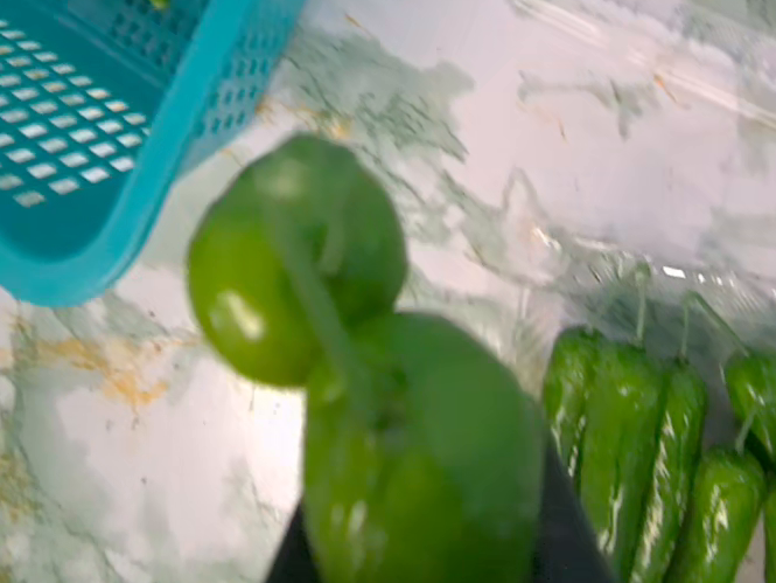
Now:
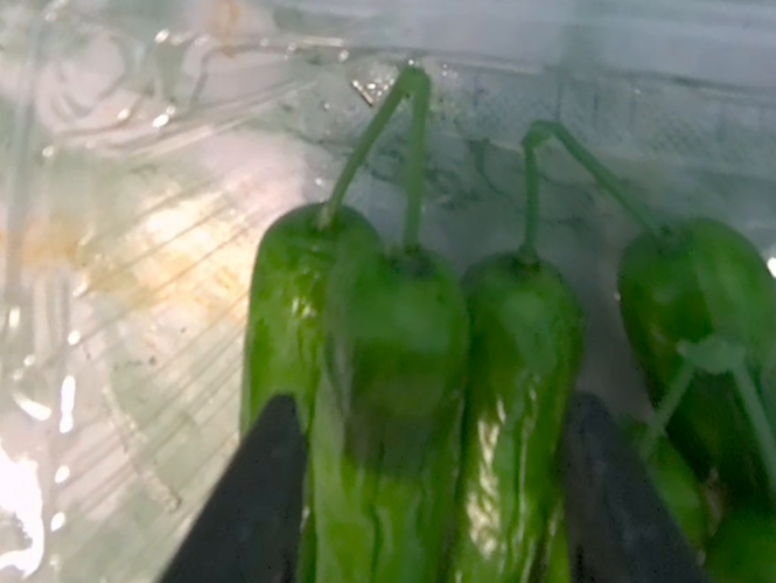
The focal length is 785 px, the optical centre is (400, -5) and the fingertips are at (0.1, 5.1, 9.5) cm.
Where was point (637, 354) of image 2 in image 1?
[732, 405]
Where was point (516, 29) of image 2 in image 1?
[674, 249]
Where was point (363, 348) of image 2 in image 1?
[614, 386]
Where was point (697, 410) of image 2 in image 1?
[760, 431]
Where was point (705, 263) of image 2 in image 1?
[763, 367]
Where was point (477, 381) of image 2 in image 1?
[661, 409]
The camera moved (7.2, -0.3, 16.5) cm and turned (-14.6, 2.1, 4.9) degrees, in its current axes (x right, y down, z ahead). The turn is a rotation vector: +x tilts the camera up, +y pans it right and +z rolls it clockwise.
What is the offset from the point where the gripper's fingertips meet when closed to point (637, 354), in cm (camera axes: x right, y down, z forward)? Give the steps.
In image 1: (732, 405)
Lens distortion: small, but non-square pixels can throw off triangulation
Estimated depth: about 12.2 cm
Right of the camera: about 3.7 cm
Down from the camera: about 5.2 cm
From the fingertips = (right, down, depth) - fingertips = (3.7, 5.2, 12.2) - (0.1, 5.1, 9.5) = (3.6, 0.1, 2.7) cm
If I closed now, would that point be between the fingertips? no
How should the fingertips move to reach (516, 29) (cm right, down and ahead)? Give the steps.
In image 1: (674, 249)
Lens distortion: small
Without the rotation = (674, 249) rotated by (14.6, -2.1, -4.9) degrees = (642, 18)
Shift in x = 642 - 516 = 126 px
Pixels from centre = 642 - 400 = 242 px
Depth = (focal length * move right - pixels from centre * move ahead) / shift = (785 * 7.2 - 242 * 16.5) / 126 = (5652 - 3993) / 126 = 1659 / 126 = 13.2 cm
Right of the camera = (x - centre x) * depth / focal length = (516 - 400) * 13.2 / 785 = 2.0 cm
Down from the camera = (y - centre y) * depth / focal length = (29 - (-5)) * 13.2 / 785 = 0.6 cm
From the fingertips = (right, down, depth) - fingertips = (2.0, 0.6, 13.2) - (0.1, 5.1, 9.5) = (1.9, -4.5, 3.7) cm
If I closed now, would that point be between the fingertips? no
